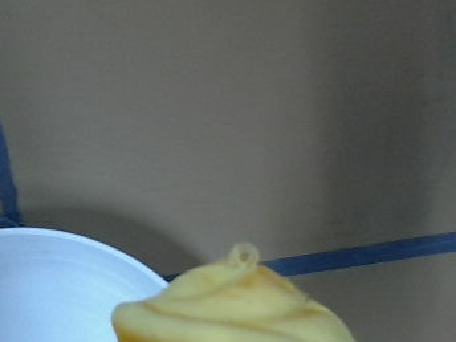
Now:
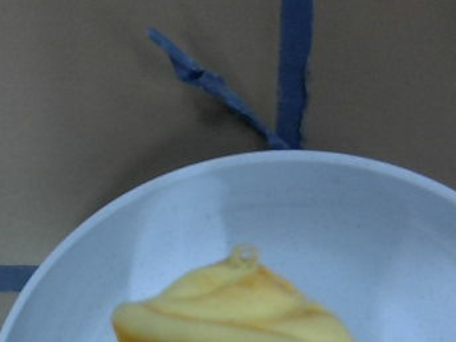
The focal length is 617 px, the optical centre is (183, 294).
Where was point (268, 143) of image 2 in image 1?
out of view
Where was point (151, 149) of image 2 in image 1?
out of view
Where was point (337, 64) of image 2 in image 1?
[28, 167]
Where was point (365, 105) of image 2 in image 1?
[51, 189]
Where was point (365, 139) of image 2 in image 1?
[57, 210]
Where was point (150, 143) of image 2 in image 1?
out of view
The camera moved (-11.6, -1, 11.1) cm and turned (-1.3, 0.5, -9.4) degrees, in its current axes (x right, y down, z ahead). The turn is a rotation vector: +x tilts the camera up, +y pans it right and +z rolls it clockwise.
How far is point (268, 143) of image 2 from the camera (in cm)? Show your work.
Same point in image 1: out of view, so can't triangulate
Estimated depth ≈ 20.0 cm
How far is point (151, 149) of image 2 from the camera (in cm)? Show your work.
Same point in image 1: out of view, so can't triangulate
Estimated depth ≈ 20.5 cm
